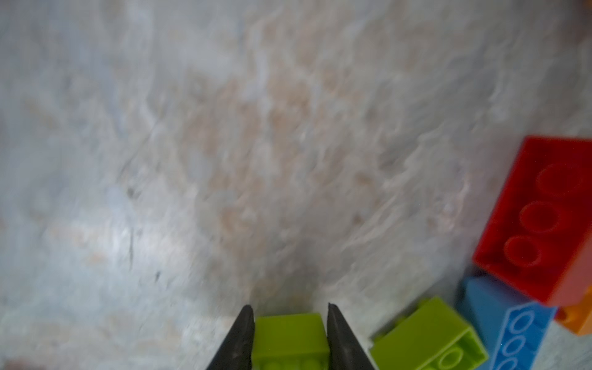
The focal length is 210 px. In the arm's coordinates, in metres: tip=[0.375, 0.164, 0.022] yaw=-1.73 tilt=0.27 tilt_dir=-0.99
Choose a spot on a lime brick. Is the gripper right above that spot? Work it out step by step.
Lime brick: pixel (290, 336)
Going straight down, the gripper lands at: (288, 314)
Gap right in the image ≈ -0.002 m
Gap up in the image ≈ 0.002 m
Image right, in the arm's axes = (cos(yaw), sin(yaw)) = (cos(-1.73), sin(-1.73)) = (-0.159, -0.987)
Image up, in the arm's axes = (-sin(yaw), cos(yaw)) = (0.987, -0.159)
Move = gap right × image right + gap up × image up = -0.002 × (-0.159, -0.987) + 0.002 × (0.987, -0.159) = (0.002, 0.002) m
Target = tip + move = (0.375, 0.164) + (0.002, 0.002) = (0.377, 0.166) m
Distance to move = √(0.002² + 0.002²) = 0.003 m
Lined up (within 0.02 m)? 0.003 < 0.02, so yes
